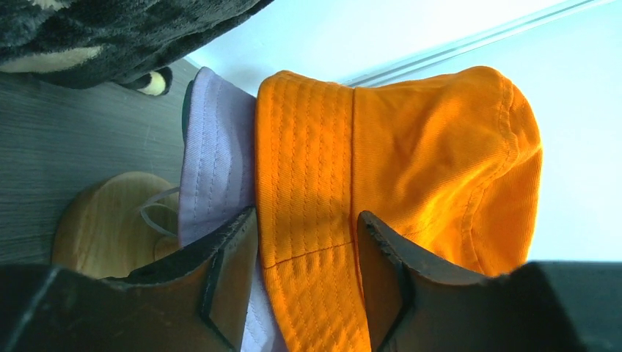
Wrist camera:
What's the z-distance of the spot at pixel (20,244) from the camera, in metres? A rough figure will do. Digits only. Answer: 0.19
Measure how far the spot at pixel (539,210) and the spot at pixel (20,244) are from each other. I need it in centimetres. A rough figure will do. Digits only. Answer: 93
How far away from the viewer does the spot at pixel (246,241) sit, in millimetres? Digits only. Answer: 119
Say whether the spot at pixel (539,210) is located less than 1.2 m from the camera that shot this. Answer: yes
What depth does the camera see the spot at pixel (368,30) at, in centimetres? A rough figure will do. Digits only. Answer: 62
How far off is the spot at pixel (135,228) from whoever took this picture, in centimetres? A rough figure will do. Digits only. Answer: 24
